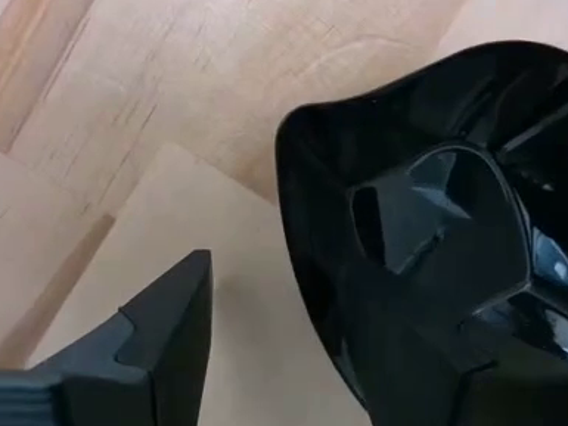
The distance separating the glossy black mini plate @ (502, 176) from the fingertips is 2 inches.
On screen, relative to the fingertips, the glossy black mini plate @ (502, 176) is higher.
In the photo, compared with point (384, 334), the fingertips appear higher.
